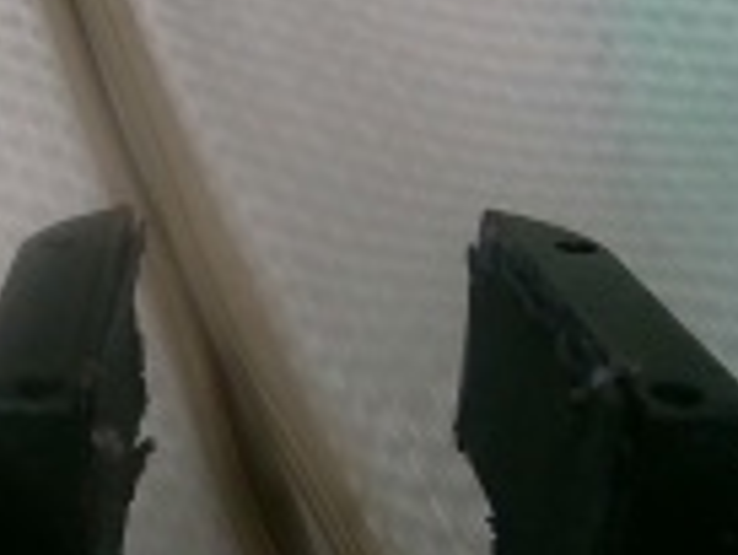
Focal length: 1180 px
Q: How far apart are pixel column 492, row 8 and the zipper at column 126, row 72 in real space, point to point?
A: 51 mm.
Q: Checking: how far is the zipper at column 126, row 72 from my camera right now?
A: 151 mm.
Q: Looking at this photo, what's the depth of pixel column 719, row 315?
A: 141 mm.
Q: quick check: pixel column 245, row 8 or pixel column 503, row 439 closer to cam?
A: Pixel column 503, row 439.
